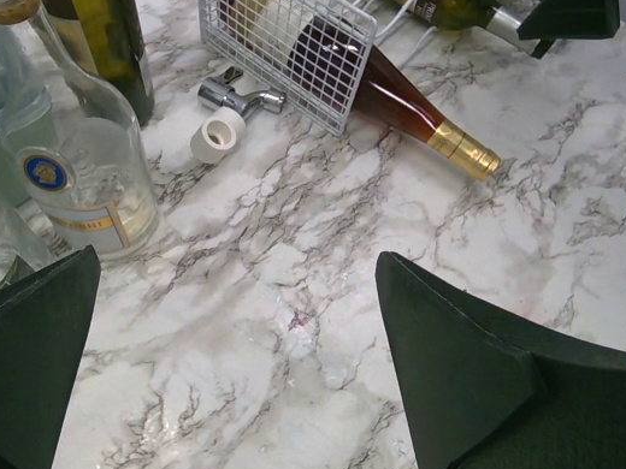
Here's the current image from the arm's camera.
**Which side of the image should the gold cap located at (450,140) move toward to become horizontally centred?**
left

**Where the gold cap located at (450,140) currently is, that's where the amber-red wine bottle located at (319,53) should go; what's the move in the camera's left/right, up/down and forward/back directions? Give it in cm. Count right and up and forward as positive.**
(+12.1, -8.1, -0.2)

**Is the gold cap located at (450,140) slimmer than 6 centimetres? Yes or no?**
yes

